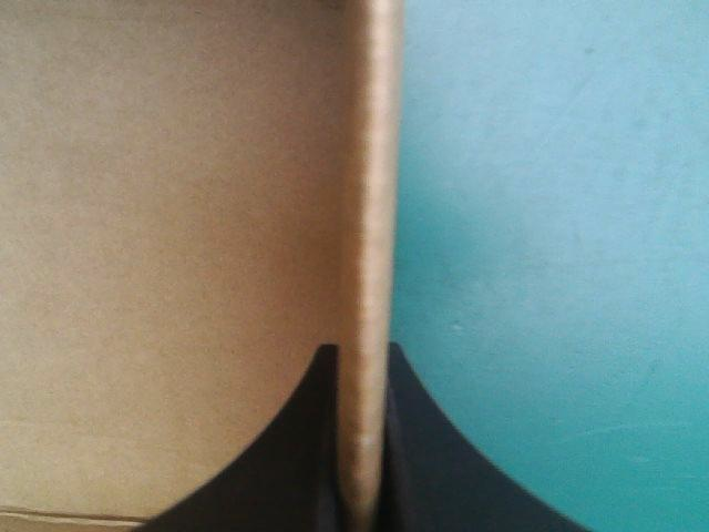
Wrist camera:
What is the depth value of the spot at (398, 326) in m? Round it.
0.18 m.
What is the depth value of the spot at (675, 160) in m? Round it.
0.17 m.
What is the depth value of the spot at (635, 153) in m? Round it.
0.17 m.
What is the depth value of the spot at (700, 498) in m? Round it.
0.19 m.
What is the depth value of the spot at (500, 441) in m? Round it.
0.19 m.
